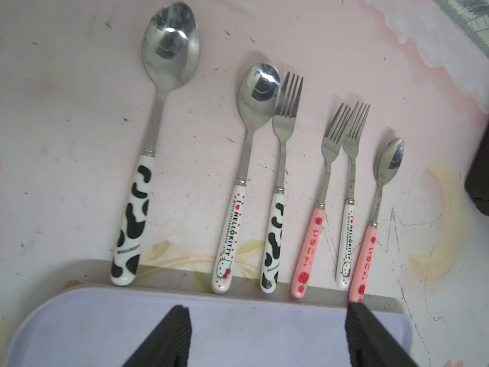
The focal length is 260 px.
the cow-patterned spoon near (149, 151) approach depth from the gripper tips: 10.9 cm.
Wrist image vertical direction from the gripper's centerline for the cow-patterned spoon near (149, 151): Up.
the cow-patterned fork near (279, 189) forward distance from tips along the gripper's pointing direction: 13.9 cm.
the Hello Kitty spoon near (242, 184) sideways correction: Left by 2.2 cm.
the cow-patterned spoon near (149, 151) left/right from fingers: Left by 8.6 cm.
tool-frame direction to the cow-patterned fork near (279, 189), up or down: Down.
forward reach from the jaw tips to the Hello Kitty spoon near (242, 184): 12.5 cm.
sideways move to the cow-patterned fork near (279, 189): Right by 1.0 cm.
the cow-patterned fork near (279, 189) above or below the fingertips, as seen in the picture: Above.
